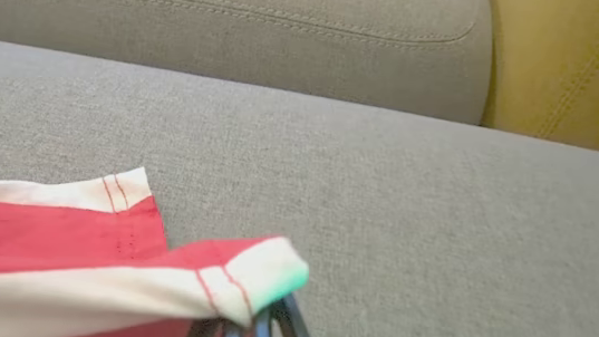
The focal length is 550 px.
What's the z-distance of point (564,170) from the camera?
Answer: 27.3 centimetres
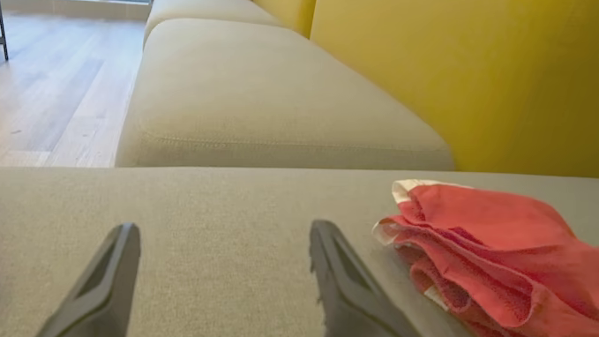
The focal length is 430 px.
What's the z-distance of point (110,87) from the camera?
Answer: 190.0 centimetres
